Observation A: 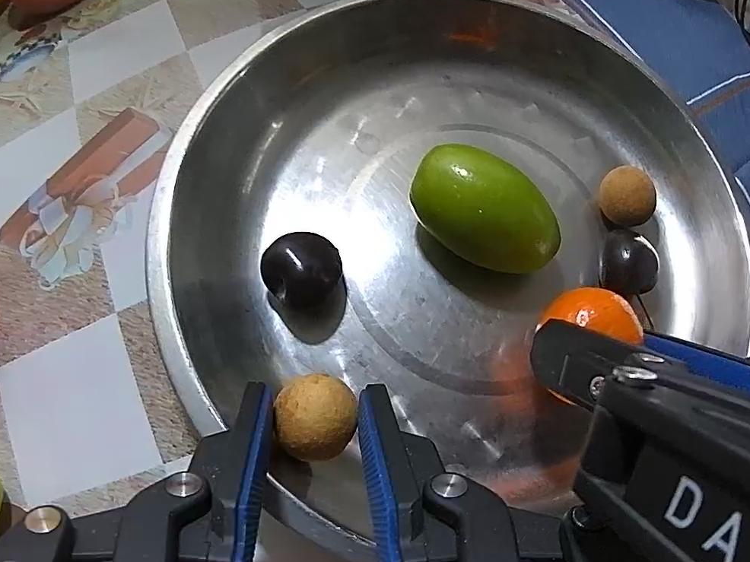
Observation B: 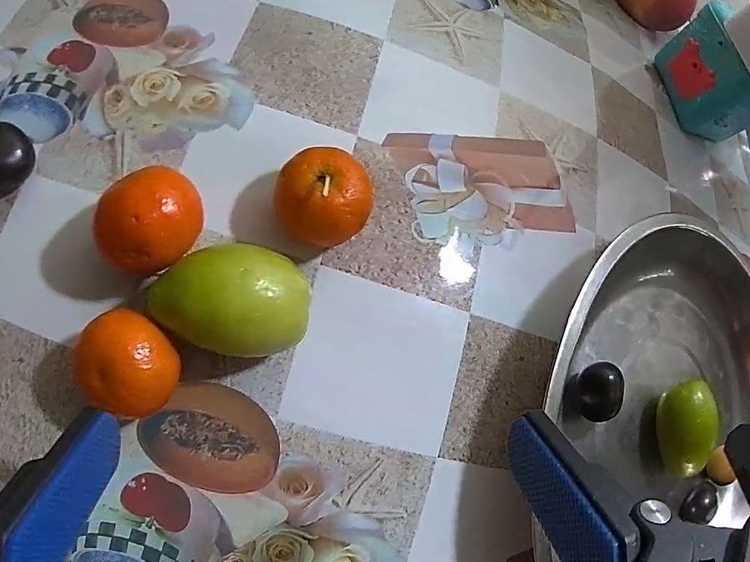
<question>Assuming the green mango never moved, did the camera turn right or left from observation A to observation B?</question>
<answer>Right.</answer>
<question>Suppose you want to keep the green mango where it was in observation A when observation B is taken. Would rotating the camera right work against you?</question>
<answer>Yes.</answer>
